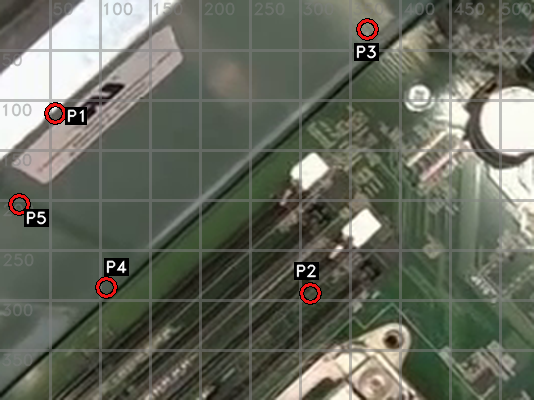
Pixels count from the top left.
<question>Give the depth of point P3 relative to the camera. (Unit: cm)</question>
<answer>21.3</answer>
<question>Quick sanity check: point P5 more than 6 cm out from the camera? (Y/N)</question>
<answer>Y</answer>
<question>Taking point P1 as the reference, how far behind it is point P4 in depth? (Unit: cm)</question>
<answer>13.4</answer>
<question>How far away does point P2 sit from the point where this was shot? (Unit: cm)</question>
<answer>22.4</answer>
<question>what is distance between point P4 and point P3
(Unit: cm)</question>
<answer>9.7</answer>
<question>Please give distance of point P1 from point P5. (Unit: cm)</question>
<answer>4.7</answer>
